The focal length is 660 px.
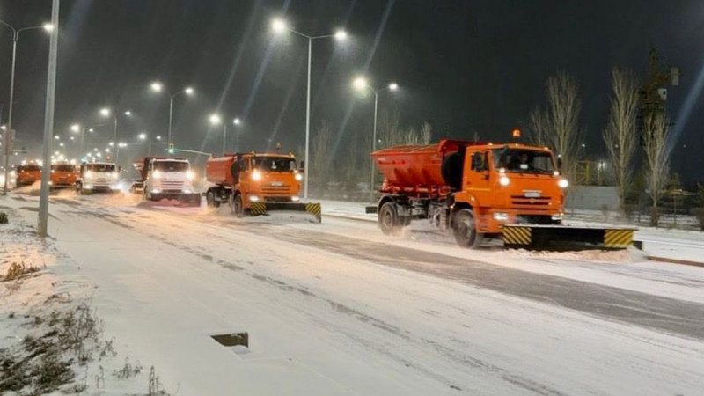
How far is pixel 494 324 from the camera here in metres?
8.73

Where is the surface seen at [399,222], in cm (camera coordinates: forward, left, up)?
(2159, -157, -79)

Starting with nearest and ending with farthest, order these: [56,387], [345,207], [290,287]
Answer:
[56,387] < [290,287] < [345,207]

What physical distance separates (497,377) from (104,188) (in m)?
43.6

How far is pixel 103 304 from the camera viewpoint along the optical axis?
9039mm

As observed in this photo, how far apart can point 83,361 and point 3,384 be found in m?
0.69

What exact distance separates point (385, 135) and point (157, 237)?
43.9 metres

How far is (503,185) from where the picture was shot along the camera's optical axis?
1728 cm

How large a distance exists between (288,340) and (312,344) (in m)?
0.32

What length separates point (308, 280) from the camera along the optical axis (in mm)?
11758

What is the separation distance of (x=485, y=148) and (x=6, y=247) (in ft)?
39.3

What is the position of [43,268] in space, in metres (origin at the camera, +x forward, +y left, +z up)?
(11.77, 5.50, -1.26)

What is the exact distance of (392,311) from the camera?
929cm

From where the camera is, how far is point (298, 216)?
2656 cm

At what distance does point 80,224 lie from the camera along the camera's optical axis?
22125 mm

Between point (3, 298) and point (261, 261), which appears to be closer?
point (3, 298)

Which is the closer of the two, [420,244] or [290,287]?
[290,287]

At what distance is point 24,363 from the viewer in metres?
6.58

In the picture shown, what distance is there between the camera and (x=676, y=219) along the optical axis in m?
33.7

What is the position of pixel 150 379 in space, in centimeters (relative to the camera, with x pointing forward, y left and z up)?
(559, 170, -154)

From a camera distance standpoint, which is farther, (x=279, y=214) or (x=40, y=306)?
(x=279, y=214)

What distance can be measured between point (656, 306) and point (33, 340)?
8.75m

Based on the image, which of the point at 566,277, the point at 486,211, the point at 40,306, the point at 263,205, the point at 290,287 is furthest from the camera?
the point at 263,205
